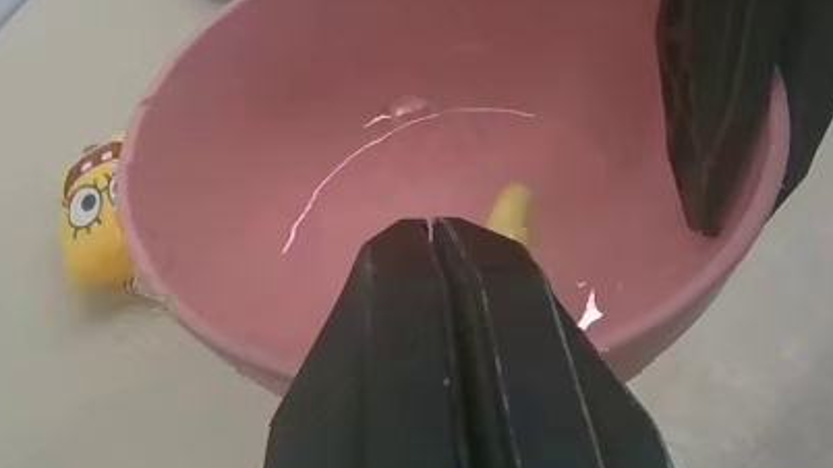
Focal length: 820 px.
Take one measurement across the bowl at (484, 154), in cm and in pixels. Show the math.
Real size: about 12.7 cm
Edge pixels: (122, 165), (787, 145)
Size in pixels = sqrt((787 - 122)^2 + (165 - 145)^2) = 665 px
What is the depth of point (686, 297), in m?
0.124
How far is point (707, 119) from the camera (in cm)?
14.6
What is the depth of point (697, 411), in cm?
28.6
